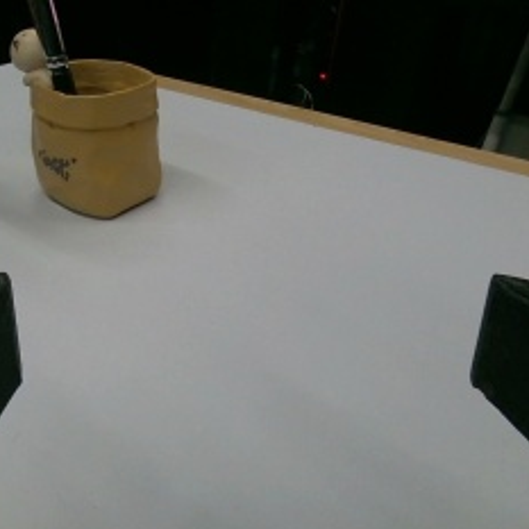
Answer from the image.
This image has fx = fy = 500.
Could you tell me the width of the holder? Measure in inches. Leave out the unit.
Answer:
3.0
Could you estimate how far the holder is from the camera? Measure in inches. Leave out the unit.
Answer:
10.9
